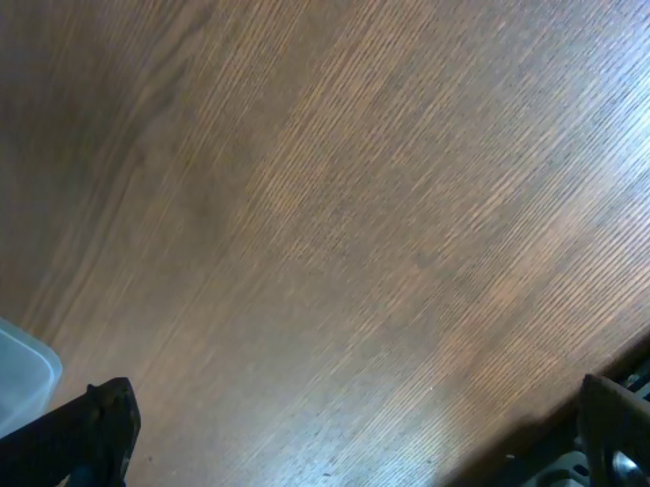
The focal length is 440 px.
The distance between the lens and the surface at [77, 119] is 28.3cm.
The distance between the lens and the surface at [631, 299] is 24.9cm.
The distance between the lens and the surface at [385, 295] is 28.1cm.
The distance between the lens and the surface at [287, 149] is 26.1cm.
